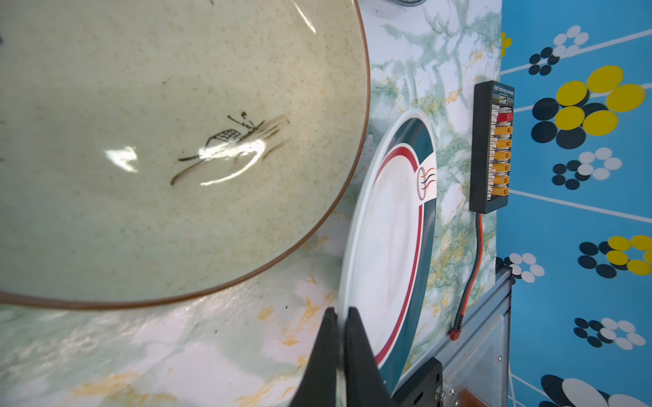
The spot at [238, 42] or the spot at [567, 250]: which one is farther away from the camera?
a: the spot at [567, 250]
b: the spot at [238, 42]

a: the spot at [567, 250]

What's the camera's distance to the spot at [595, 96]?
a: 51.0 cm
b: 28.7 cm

b: 28.7 cm

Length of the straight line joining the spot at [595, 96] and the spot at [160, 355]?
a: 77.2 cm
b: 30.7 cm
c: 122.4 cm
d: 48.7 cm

d: 48.7 cm

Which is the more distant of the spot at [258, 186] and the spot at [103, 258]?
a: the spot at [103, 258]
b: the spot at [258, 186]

b: the spot at [258, 186]

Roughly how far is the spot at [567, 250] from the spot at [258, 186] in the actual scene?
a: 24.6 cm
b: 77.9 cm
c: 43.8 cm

c: 43.8 cm

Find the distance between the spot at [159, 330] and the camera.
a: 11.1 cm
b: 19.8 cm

a: 11.1 cm

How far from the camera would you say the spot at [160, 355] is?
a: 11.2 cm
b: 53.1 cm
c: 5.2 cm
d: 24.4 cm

a: 11.2 cm

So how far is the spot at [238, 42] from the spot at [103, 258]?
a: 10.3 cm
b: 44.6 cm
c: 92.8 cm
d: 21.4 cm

a: 10.3 cm

